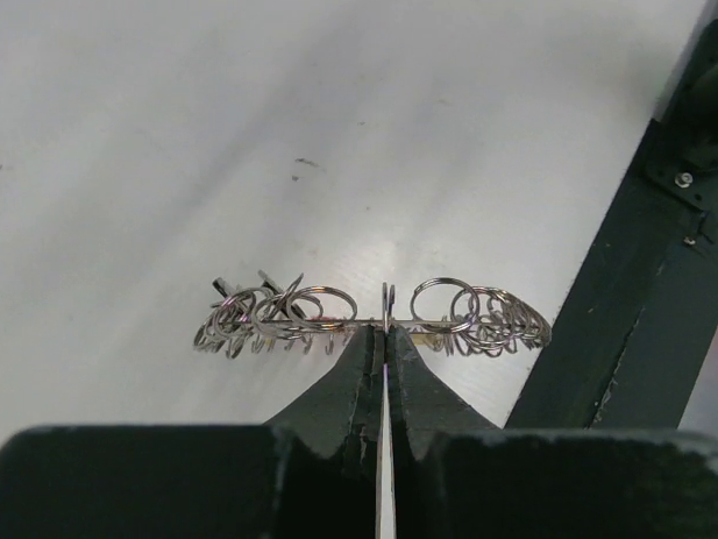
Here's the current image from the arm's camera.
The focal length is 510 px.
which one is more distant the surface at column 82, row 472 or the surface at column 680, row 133 the surface at column 680, row 133
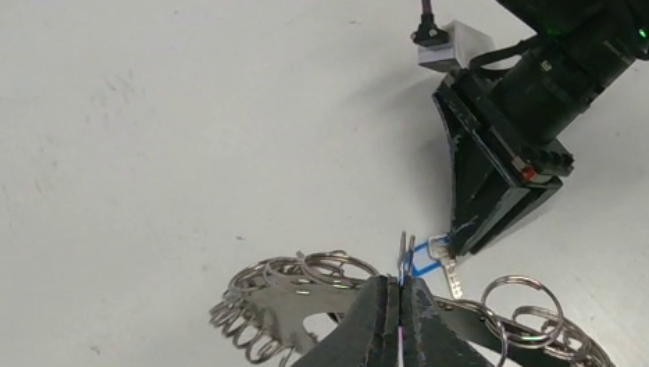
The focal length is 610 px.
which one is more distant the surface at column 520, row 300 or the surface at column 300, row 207 the surface at column 300, row 207
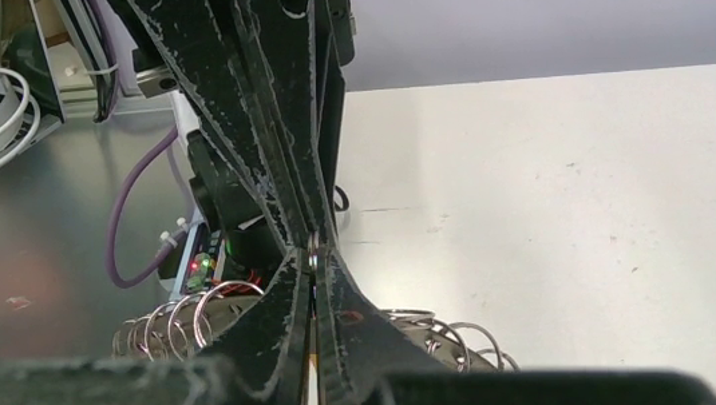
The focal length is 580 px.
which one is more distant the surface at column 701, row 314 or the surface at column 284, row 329 the surface at column 701, row 314
